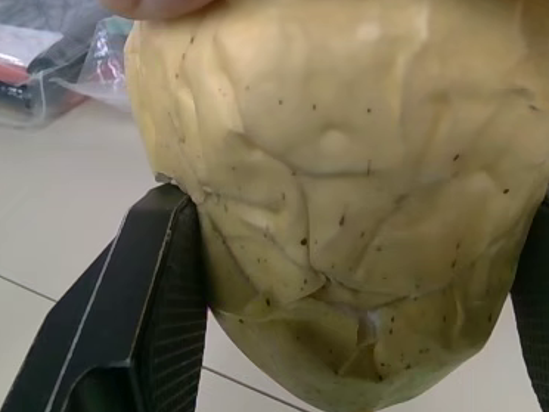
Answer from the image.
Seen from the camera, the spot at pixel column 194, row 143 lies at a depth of 3 inches.
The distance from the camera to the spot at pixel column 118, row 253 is 3 inches.
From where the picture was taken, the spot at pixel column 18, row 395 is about 2 inches away.
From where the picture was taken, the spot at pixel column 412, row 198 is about 3 inches away.
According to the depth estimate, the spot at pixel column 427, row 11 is 2 inches from the camera.
